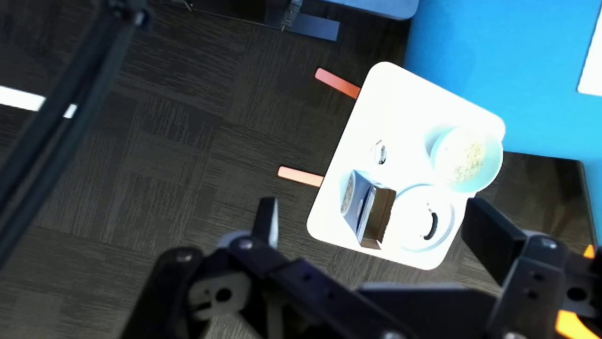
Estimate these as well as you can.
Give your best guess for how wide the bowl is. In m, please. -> approximately 0.146 m
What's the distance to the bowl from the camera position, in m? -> approximately 0.735 m
